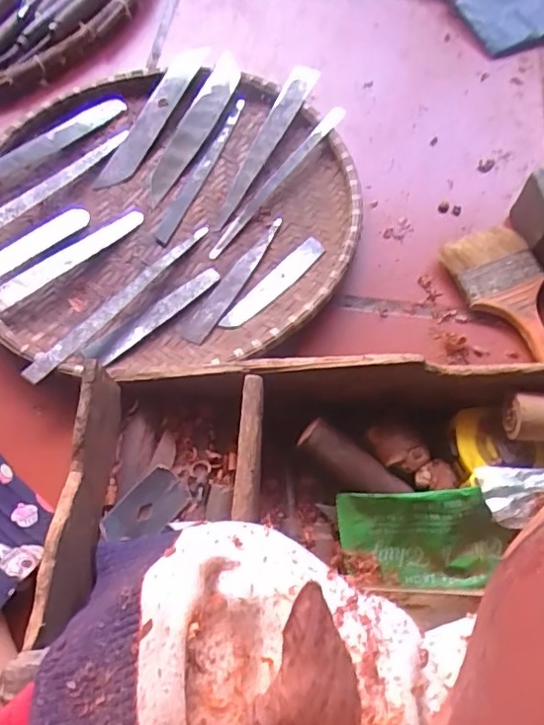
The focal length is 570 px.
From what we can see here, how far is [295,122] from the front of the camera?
0.539 metres

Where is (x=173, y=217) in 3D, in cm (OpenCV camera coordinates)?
(-8.8, -13.0, 50.9)

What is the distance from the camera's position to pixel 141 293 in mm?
477

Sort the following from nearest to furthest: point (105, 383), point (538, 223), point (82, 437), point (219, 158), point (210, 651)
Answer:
point (210, 651)
point (82, 437)
point (105, 383)
point (538, 223)
point (219, 158)

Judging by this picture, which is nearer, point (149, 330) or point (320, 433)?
point (320, 433)

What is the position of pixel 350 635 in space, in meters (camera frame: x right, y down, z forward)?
(0.029, 0.101, 0.210)

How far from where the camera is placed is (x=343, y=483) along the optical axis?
0.353 meters

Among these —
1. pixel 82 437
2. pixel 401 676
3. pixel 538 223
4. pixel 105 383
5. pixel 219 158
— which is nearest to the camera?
pixel 401 676

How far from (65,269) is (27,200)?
2.88 inches

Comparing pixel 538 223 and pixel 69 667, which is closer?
pixel 69 667

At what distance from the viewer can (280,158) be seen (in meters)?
0.518

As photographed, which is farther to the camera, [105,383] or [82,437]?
[105,383]

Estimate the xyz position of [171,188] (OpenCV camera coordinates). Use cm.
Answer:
(-9.1, -15.8, 51.5)

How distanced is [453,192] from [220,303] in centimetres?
23.4

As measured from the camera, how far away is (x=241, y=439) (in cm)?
32.9

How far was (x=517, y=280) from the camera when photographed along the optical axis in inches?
18.17

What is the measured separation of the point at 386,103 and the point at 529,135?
0.452 ft

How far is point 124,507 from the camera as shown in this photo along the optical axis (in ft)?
1.137

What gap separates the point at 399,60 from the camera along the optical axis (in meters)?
0.566

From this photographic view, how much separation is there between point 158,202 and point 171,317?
0.389ft

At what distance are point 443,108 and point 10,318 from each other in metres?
0.439

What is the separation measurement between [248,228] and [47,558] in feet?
1.050

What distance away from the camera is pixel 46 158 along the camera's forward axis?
0.521 metres
